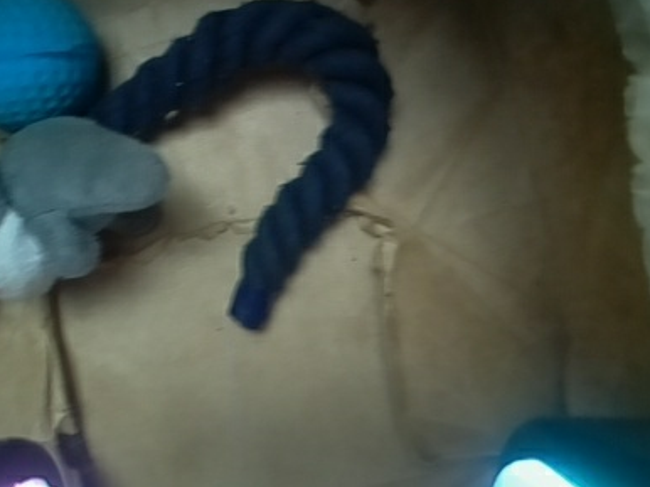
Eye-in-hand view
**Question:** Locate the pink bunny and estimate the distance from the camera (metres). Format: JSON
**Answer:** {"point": null, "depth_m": null}

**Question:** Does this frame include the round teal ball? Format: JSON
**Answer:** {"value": true}

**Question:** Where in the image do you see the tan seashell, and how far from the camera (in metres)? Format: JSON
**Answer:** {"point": null, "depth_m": null}

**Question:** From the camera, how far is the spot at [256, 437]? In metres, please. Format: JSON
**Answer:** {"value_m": 0.17}

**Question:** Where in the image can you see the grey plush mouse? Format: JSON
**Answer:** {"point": [15, 199]}

